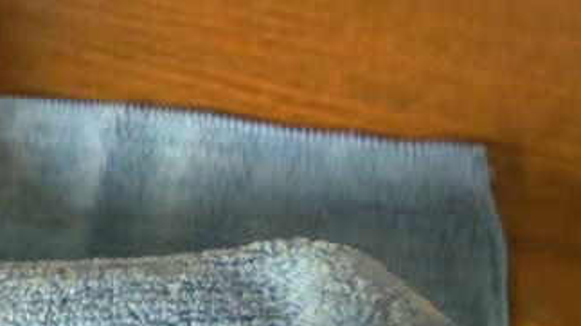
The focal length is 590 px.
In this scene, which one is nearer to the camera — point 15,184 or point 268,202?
point 268,202

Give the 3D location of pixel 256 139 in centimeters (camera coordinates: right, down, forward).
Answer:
(-1.2, -0.8, 21.8)

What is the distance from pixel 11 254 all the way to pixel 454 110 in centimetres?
17.6

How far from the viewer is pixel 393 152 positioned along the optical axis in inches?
7.98

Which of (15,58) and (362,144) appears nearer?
(362,144)

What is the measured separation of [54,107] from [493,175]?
0.576 feet

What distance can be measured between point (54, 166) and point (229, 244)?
8.2 centimetres

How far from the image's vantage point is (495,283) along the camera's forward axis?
181mm

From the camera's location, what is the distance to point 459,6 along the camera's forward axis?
212 mm

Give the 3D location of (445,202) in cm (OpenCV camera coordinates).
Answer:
(5.2, 1.3, 19.3)

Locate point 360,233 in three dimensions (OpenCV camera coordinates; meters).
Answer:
(0.024, 0.024, 0.197)

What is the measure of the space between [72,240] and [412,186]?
129 millimetres

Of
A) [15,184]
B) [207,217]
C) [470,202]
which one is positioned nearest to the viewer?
[470,202]

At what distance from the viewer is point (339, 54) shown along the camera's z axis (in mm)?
219

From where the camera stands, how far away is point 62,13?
0.260 meters

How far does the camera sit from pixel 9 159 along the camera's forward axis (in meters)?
0.244

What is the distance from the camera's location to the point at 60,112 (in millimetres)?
245

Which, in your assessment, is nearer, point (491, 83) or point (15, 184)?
point (491, 83)

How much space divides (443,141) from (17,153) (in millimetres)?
170

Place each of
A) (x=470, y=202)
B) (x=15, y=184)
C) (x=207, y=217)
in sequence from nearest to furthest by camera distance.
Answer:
(x=470, y=202), (x=207, y=217), (x=15, y=184)

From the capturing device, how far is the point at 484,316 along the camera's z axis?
0.587 feet

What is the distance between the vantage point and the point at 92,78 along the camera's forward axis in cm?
24.5
